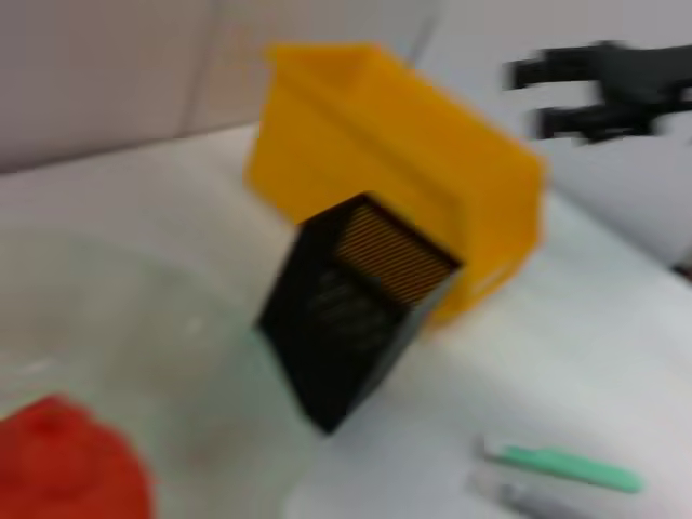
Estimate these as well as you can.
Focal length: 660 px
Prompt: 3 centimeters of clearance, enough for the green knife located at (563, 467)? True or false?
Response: True

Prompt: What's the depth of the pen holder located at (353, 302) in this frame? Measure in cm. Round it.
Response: 33 centimeters

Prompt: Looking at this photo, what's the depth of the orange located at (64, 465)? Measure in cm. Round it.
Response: 23 centimeters

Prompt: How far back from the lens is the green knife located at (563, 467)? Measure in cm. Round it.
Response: 42 centimeters

